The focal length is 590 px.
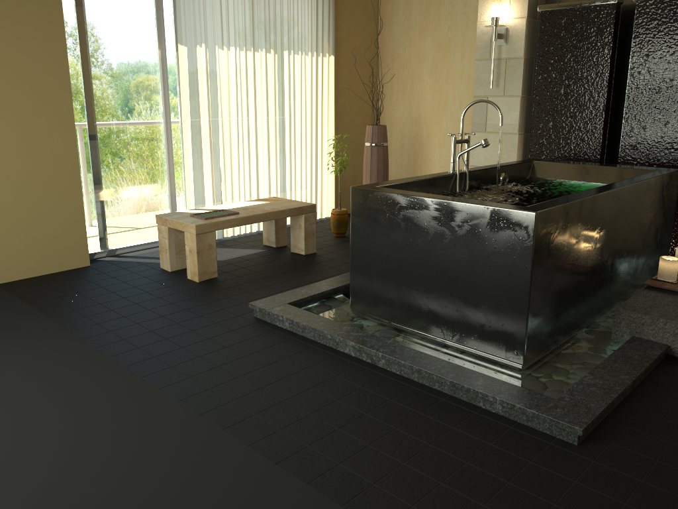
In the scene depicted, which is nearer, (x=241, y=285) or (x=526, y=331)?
(x=526, y=331)

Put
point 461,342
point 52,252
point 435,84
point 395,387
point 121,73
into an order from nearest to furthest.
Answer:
point 395,387 < point 461,342 < point 52,252 < point 121,73 < point 435,84

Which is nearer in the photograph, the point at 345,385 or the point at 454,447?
the point at 454,447

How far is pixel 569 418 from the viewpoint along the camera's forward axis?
7.04 feet

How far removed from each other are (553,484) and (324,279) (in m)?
2.36

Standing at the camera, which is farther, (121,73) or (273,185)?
(273,185)

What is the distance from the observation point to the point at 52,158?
13.4ft

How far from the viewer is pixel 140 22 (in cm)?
453

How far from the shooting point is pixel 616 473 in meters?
1.96

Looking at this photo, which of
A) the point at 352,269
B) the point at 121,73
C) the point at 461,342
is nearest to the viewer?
the point at 461,342

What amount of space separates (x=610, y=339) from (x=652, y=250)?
43.2 inches

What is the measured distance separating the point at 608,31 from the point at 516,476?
3677mm

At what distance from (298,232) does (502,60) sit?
2269 millimetres

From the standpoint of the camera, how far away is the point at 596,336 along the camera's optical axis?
10.0 ft

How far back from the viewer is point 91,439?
2161 mm

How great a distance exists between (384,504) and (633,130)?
368cm

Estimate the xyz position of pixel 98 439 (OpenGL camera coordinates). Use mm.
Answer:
(-884, -713, -2157)

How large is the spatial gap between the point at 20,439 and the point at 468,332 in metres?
1.93

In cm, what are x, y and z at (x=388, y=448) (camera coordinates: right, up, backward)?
(18, -72, -210)

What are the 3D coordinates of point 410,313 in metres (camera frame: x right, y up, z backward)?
(0.37, -0.35, -3.05)

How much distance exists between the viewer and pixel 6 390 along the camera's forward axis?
2.52 meters

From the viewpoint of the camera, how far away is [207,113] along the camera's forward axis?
4874 millimetres

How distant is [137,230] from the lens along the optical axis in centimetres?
481
